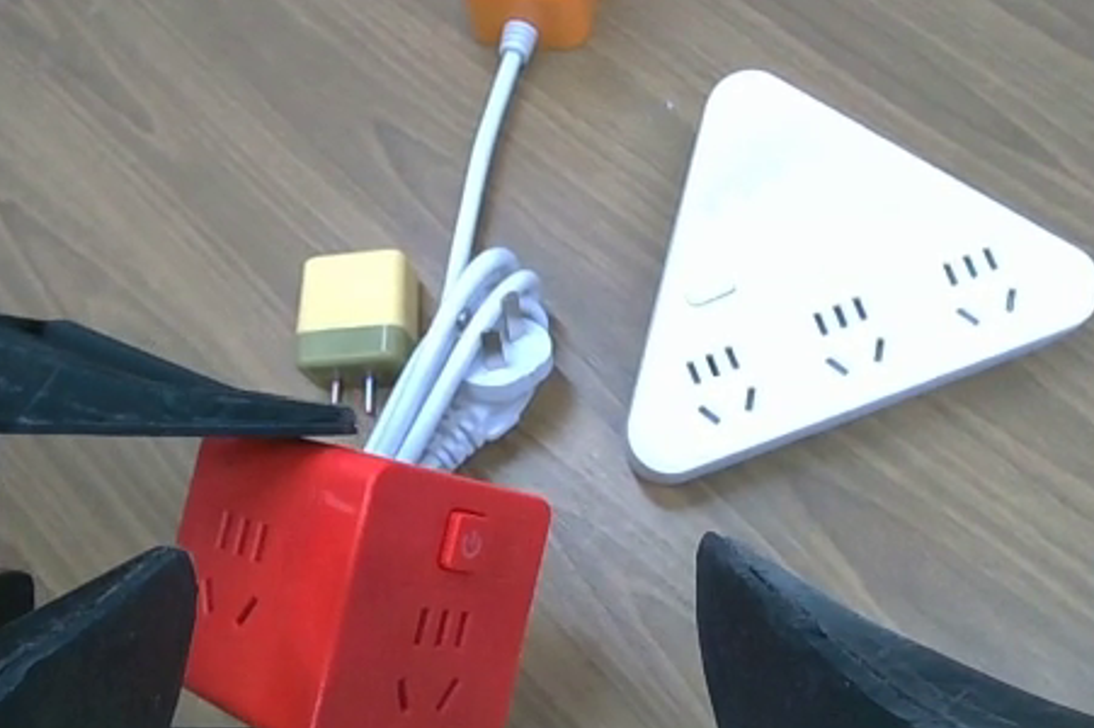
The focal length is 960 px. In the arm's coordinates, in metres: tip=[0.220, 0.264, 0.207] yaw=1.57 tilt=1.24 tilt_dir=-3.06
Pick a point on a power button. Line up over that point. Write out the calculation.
Power button: at (462, 554)
Where the gripper would land: (532, 641)
Offset right in the picture ≈ -0.010 m
Offset up in the picture ≈ 0.014 m
Picture right, in the arm's axes = (cos(yaw), sin(yaw)) = (cos(1.57), sin(1.57)) = (0.001, 1.000)
Picture up, in the arm's axes = (-sin(yaw), cos(yaw)) = (-1.000, 0.001)
Move = offset right · picture right + offset up · picture up = -0.010 · (0.001, 1.000) + 0.014 · (-1.000, 0.001) = (-0.014, -0.010) m
New position = tip + move = (0.220, 0.264) + (-0.014, -0.010) = (0.206, 0.254) m
Distance to move = √((-0.014)² + (-0.010)²) = 0.017 m
Already lined up (within 0.02 m)? 0.017 < 0.02, so yes
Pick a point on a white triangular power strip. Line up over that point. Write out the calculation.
White triangular power strip: at (840, 277)
Where the gripper would land: (532, 641)
Offset right in the picture ≈ 0.089 m
Offset up in the picture ≈ 0.117 m
Picture right, in the arm's axes = (cos(yaw), sin(yaw)) = (cos(1.57), sin(1.57)) = (0.001, 1.000)
Picture up, in the arm's axes = (-sin(yaw), cos(yaw)) = (-1.000, 0.001)
Move = offset right · picture right + offset up · picture up = 0.089 · (0.001, 1.000) + 0.117 · (-1.000, 0.001) = (-0.117, 0.089) m
New position = tip + move = (0.220, 0.264) + (-0.117, 0.089) = (0.103, 0.353) m
Distance to move = √((-0.117)² + 0.089²) = 0.147 m
Already lined up (within 0.02 m)? 0.147 ≥ 0.02, so no
